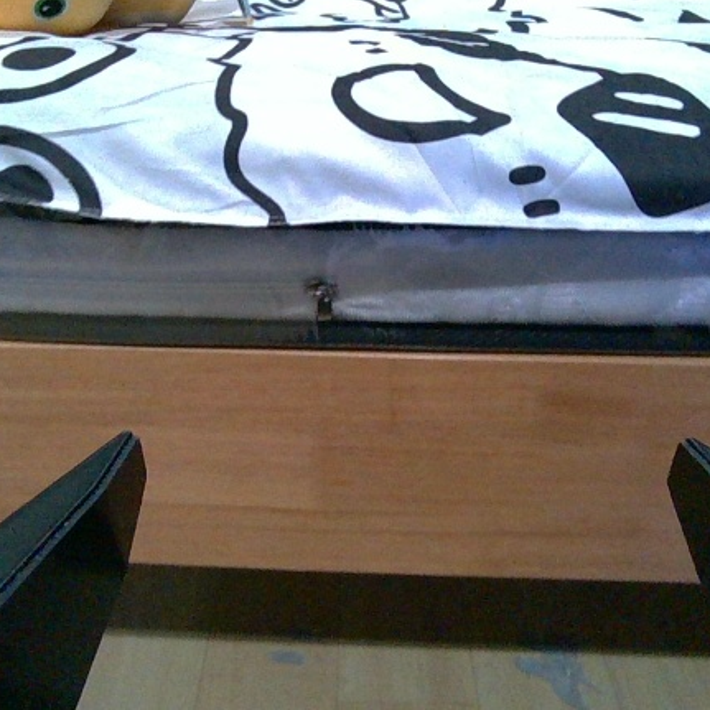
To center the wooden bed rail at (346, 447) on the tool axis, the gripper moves 0.8cm left and 14.5cm down.
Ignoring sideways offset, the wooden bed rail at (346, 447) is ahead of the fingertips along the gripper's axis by 17.3cm.
